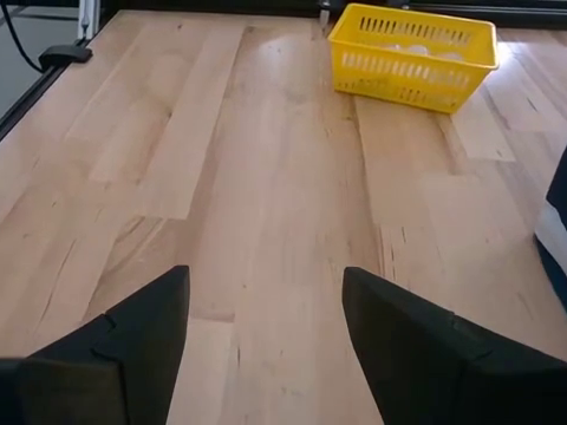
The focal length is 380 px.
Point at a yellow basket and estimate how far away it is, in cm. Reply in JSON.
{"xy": [383, 37], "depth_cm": 44.3}
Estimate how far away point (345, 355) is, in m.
0.217
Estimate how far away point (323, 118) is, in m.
0.377
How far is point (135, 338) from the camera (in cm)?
6.4
